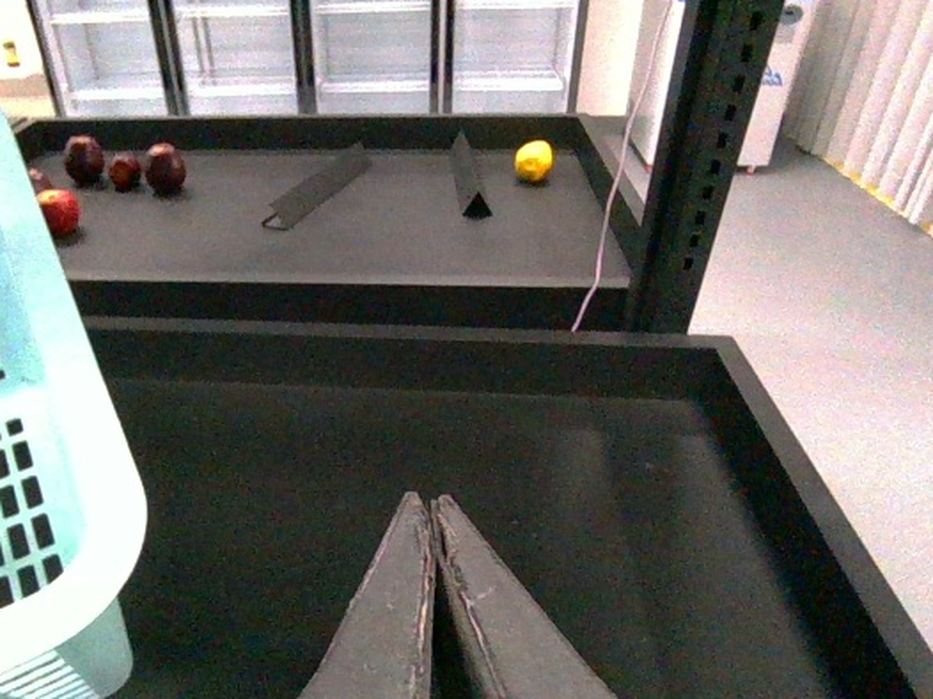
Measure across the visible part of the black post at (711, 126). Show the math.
Physical span ≈ 7.1 cm
Edge pixels: (665, 112), (743, 136)
Span in pixels = √((743 - 665)² + (136 - 112)²) = 82 px
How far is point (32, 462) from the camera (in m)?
0.424
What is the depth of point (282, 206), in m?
1.167
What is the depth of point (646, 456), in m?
0.688
